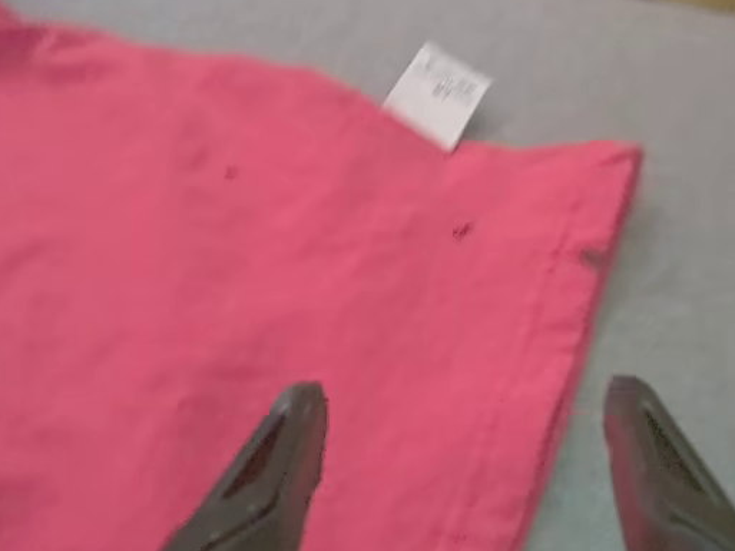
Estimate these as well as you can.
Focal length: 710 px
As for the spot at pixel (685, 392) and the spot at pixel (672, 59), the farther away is the spot at pixel (672, 59).
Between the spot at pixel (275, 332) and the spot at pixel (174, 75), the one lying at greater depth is the spot at pixel (174, 75).
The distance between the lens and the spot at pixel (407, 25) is 0.290 m.
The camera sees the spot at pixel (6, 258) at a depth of 0.209 m.
